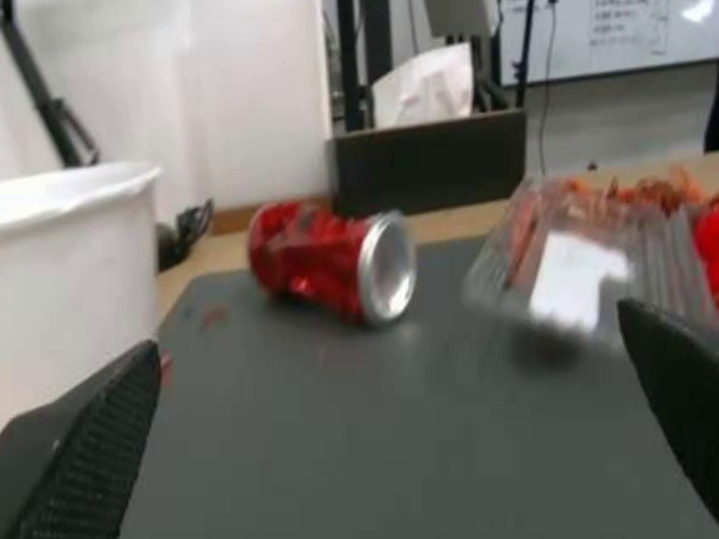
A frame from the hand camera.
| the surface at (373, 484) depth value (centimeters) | 22.3 |
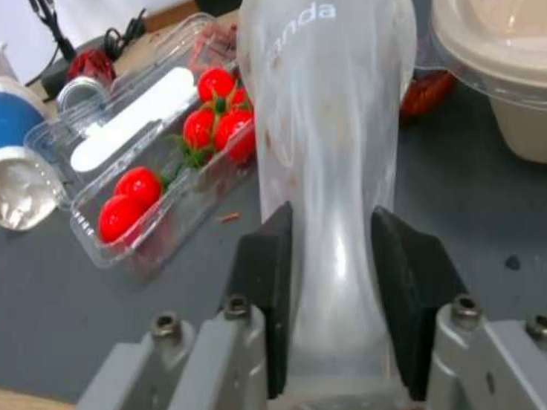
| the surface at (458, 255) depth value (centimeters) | 16.1 |
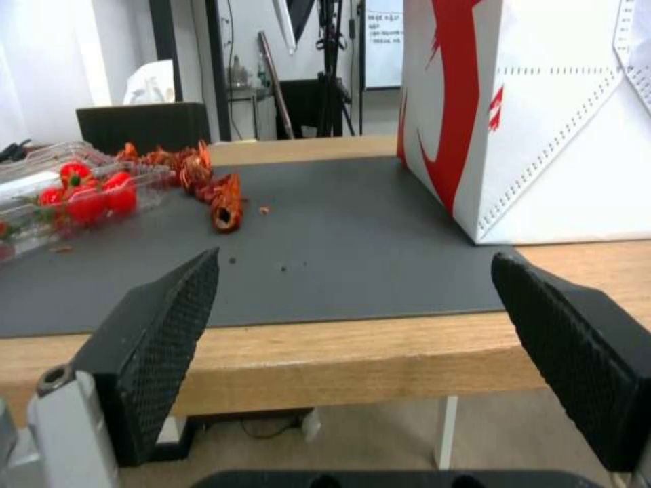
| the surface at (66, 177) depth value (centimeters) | 34.2 |
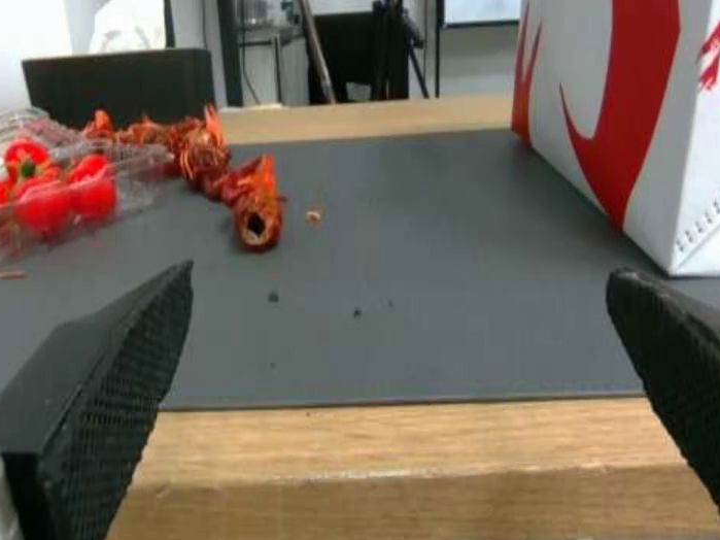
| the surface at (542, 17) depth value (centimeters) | 36.2 |
